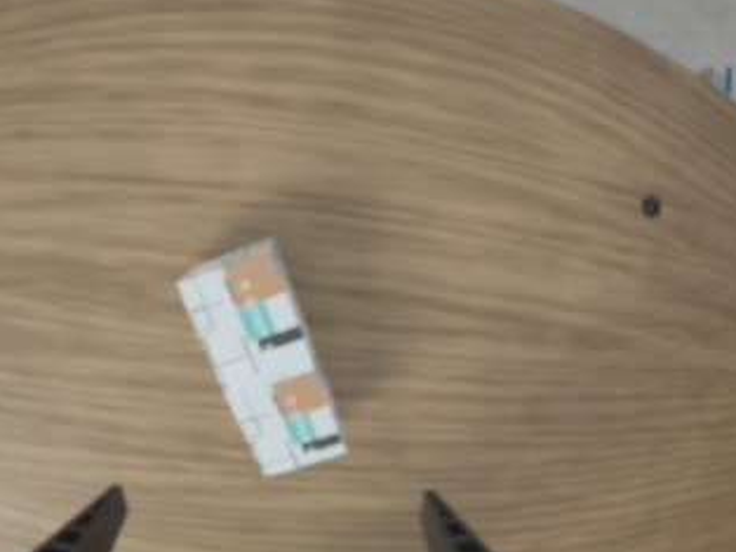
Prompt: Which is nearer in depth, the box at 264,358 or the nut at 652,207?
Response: Should be the box.

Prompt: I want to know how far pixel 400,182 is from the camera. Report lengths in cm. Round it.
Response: It's roughly 23 centimetres from the lens.

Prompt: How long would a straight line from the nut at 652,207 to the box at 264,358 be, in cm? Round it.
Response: Roughly 26 centimetres in a straight line.

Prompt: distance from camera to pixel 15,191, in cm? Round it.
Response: Looks like 19 centimetres.

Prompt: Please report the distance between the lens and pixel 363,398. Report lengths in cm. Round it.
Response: Depth: 25 centimetres.

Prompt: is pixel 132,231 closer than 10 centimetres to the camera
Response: no

